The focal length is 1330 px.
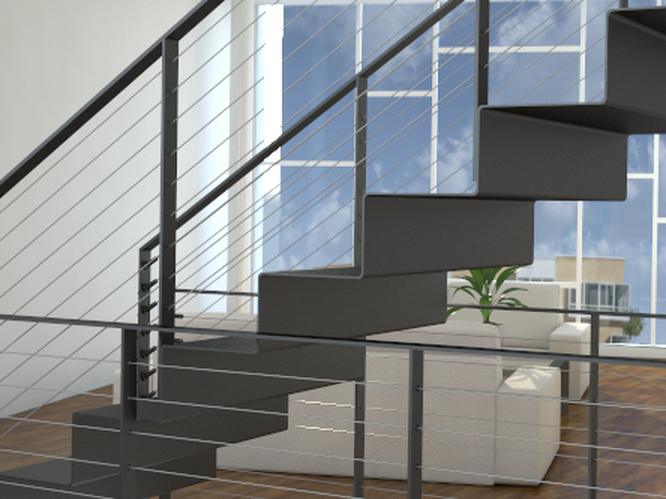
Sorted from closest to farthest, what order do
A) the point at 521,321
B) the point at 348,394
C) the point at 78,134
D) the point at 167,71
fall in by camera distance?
the point at 167,71, the point at 348,394, the point at 78,134, the point at 521,321

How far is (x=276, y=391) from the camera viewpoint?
3285mm

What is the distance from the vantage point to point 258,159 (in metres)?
3.80

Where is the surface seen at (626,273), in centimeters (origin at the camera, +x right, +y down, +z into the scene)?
(198, 16, 894)

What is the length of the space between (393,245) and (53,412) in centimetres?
379

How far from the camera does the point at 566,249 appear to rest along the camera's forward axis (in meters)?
9.03

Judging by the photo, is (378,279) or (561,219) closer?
(378,279)

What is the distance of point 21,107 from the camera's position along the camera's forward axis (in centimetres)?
611

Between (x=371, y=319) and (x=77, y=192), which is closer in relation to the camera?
(x=371, y=319)

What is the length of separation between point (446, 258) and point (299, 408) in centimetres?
197

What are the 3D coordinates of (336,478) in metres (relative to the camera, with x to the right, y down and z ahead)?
(0.01, 0.82, 4.76)

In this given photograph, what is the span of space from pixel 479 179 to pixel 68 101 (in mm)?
4419

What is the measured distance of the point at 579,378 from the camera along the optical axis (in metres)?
6.69

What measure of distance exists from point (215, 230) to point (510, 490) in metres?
4.53

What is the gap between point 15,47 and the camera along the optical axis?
6036 millimetres

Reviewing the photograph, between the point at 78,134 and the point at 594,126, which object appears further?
the point at 78,134

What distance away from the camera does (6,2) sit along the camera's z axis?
5943 millimetres

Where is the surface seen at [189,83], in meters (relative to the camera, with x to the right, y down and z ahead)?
(-0.89, -1.03, 8.26)

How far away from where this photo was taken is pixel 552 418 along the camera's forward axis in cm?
498

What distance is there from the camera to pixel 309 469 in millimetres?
4817

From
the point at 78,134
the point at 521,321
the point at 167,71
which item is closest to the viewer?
the point at 167,71

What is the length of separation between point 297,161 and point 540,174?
6.69m

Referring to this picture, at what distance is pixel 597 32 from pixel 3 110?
4506mm
